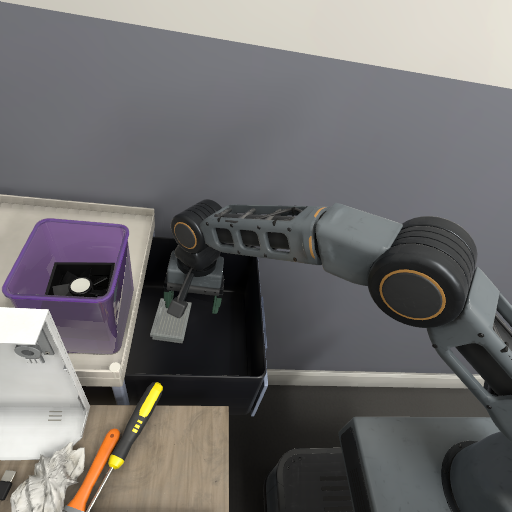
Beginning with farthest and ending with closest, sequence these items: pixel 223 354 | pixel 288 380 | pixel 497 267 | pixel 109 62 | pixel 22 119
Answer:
pixel 288 380
pixel 497 267
pixel 223 354
pixel 22 119
pixel 109 62

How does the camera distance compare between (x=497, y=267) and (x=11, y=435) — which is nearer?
(x=11, y=435)

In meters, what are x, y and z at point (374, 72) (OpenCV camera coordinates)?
(0.183, -0.283, 0.555)

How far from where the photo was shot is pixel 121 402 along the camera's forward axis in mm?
552

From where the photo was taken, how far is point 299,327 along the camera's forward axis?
1.089 meters

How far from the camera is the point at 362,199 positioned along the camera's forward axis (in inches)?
29.06

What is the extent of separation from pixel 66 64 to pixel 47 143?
147 mm

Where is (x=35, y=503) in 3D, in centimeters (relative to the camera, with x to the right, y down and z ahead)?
(-24.5, 27.5, 40.1)

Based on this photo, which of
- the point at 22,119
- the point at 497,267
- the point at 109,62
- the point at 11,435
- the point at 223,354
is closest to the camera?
the point at 11,435

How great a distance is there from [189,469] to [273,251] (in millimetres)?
303

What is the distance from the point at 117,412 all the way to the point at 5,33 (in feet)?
1.774

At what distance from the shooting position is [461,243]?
37.5cm

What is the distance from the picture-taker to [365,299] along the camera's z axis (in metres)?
1.000

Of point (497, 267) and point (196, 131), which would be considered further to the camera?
point (497, 267)

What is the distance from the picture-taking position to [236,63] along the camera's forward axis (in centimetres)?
53.5

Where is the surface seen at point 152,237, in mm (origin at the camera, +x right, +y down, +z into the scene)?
(-205, -37, 713)

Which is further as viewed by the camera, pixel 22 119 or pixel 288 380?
pixel 288 380

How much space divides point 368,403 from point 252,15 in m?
1.319

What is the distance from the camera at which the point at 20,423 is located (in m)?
0.468

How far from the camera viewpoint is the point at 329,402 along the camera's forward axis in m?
1.343

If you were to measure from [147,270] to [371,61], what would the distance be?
588 mm

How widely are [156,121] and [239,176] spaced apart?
0.174 m

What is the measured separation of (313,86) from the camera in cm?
56.6
